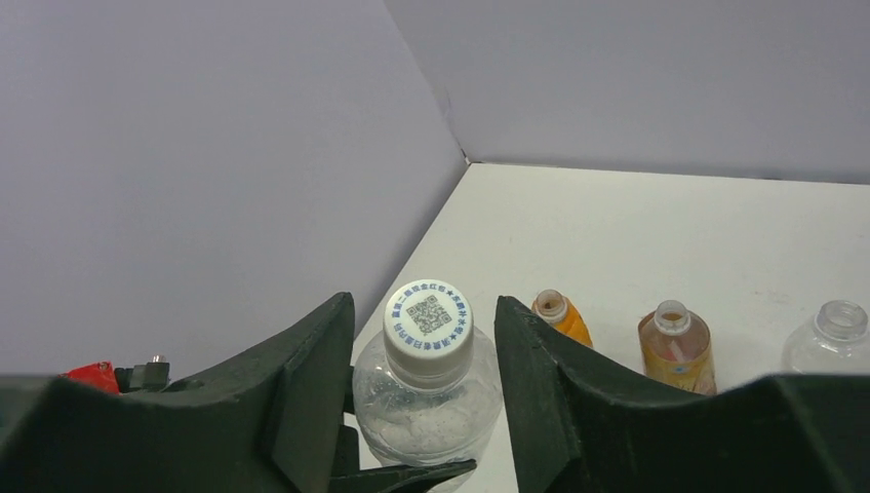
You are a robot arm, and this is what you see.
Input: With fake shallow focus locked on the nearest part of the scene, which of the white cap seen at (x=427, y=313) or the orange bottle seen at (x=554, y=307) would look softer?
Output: The orange bottle.
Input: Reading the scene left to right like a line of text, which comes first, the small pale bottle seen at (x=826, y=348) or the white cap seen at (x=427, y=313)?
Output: The white cap.
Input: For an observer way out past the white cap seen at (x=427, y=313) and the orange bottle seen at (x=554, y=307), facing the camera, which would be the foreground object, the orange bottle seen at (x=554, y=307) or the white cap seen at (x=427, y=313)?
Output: The orange bottle.
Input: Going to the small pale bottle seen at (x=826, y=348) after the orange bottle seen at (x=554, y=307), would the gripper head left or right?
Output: Right.
